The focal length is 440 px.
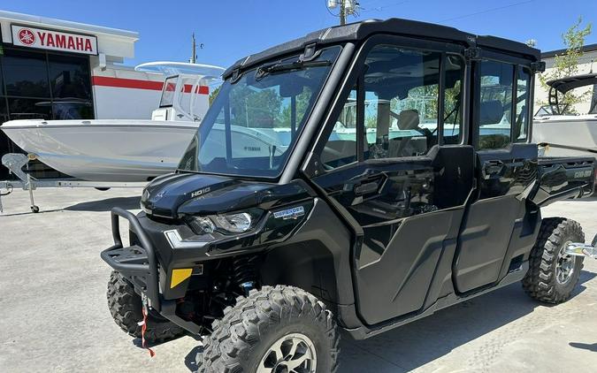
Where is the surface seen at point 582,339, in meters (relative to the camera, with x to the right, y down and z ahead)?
(2.22, 1.20, 3.43)

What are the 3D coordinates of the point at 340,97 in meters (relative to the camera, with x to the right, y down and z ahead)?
(0.24, -0.51, 2.51)

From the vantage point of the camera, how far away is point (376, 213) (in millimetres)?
2666

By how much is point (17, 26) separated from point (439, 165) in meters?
14.7

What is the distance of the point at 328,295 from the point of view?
267cm

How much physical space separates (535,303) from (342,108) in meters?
3.07

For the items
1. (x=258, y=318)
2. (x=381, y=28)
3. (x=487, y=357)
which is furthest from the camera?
(x=487, y=357)

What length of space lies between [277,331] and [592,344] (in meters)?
2.62

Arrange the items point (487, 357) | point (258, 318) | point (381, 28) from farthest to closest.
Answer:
point (487, 357)
point (381, 28)
point (258, 318)

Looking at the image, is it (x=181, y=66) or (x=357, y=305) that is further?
(x=181, y=66)

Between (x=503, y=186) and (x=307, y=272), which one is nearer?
(x=307, y=272)

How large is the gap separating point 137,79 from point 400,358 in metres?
14.1

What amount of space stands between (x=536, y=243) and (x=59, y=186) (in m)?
9.26

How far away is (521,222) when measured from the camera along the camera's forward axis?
3.70m

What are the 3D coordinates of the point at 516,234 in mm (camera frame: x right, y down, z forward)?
(1822, 402, 3664)

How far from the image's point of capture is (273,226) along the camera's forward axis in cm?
229

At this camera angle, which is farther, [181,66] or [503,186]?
[181,66]

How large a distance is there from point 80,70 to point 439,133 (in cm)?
1560

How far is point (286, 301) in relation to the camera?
2320mm

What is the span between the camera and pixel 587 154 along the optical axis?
1030cm

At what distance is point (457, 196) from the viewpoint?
10.1 feet

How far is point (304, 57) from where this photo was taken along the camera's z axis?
264 centimetres

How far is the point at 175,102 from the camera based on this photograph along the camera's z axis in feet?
34.9
